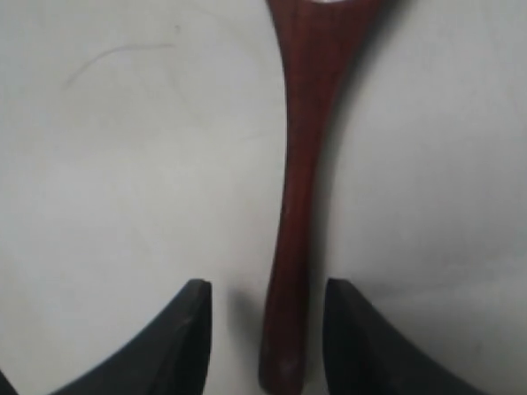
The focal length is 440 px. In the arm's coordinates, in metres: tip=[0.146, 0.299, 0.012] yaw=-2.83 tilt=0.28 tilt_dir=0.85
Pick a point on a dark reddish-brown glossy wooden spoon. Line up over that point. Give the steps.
Dark reddish-brown glossy wooden spoon: pixel (321, 33)
Going straight down, the gripper lands at: (278, 285)
Error right in the picture ≈ 0.006 m
Error up in the picture ≈ 0.072 m
Picture right, in the arm's axes = (cos(yaw), sin(yaw)) = (cos(-2.83), sin(-2.83)) = (-0.952, -0.307)
Picture up, in the arm's axes = (-sin(yaw), cos(yaw)) = (0.307, -0.952)
Move = error right × picture right + error up × picture up = 0.006 × (-0.952, -0.307) + 0.072 × (0.307, -0.952) = (0.016, -0.070) m
Target = tip + move = (0.146, 0.299) + (0.016, -0.070) = (0.162, 0.229) m
Distance to move = √(0.016² + (-0.070)²) = 0.072 m
Lined up before moving (within 0.02 m)? 0.072 ≥ 0.02, so no
